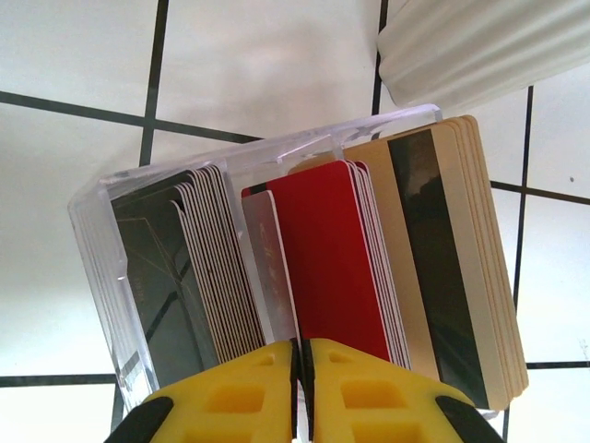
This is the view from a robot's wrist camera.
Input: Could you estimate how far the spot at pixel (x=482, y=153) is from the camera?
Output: Approx. 102 mm
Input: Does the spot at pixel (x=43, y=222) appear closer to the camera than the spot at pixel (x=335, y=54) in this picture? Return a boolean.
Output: True
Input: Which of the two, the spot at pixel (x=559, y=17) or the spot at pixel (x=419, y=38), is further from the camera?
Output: The spot at pixel (x=419, y=38)
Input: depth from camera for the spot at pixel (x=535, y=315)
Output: Approx. 210 mm
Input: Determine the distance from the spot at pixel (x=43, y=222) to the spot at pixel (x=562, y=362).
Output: Approx. 279 mm
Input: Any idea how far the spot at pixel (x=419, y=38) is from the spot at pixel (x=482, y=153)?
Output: Approx. 74 mm
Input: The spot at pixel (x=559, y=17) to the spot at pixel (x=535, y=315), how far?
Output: Approx. 166 mm
